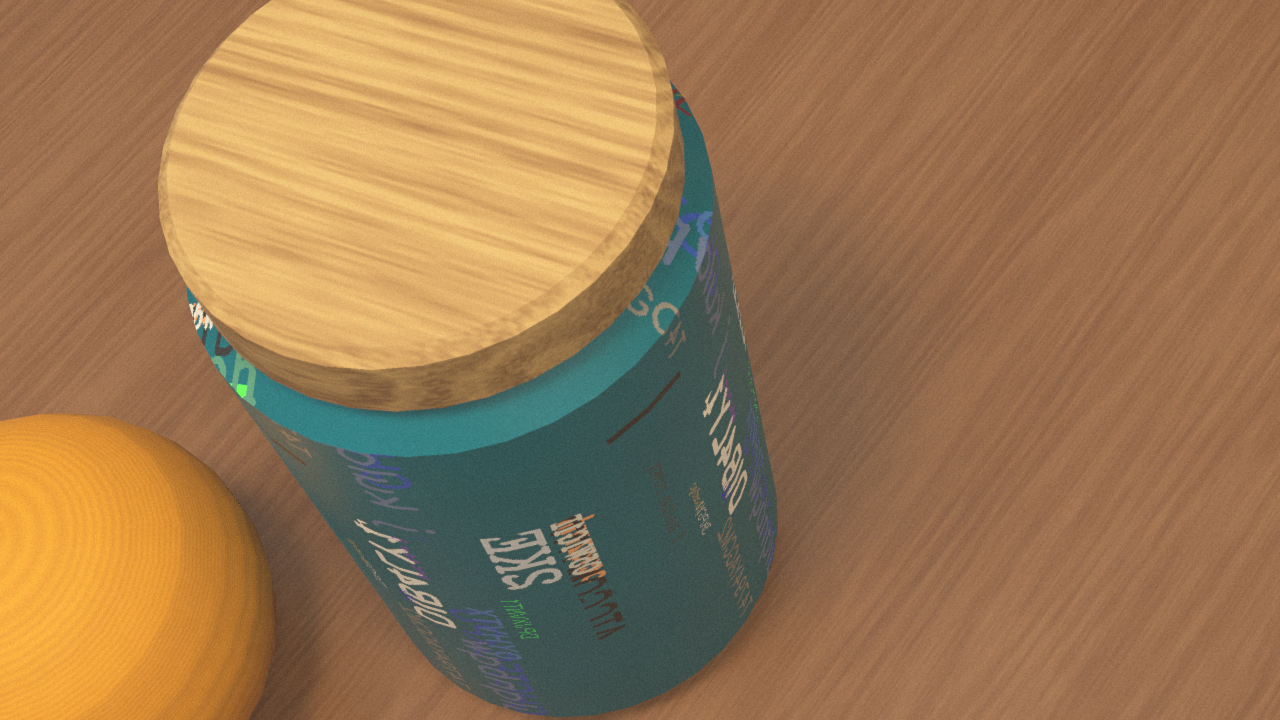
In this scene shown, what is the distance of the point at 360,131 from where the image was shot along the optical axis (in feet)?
0.791

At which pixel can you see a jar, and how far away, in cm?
(486, 329), 22.3 cm

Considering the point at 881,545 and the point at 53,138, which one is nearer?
the point at 881,545

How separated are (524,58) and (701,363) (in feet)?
0.165

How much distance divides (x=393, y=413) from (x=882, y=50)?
200 mm

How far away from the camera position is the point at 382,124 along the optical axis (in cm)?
24.1

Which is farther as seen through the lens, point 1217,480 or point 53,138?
point 53,138

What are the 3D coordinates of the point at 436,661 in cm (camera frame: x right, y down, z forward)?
(-3.7, 5.5, 32.8)

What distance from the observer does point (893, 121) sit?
0.391 m

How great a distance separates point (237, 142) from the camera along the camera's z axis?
243 millimetres

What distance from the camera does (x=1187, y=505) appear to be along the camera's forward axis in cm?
33.7

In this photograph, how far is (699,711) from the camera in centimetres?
33.2

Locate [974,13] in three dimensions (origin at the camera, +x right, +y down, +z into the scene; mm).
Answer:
(74, -77, 402)

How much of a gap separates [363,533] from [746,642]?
3.68 inches

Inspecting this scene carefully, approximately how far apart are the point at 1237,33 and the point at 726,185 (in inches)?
4.50

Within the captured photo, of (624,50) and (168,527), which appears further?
(168,527)

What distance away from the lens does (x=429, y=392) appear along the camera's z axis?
23.0cm

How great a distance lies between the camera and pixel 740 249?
14.98 inches
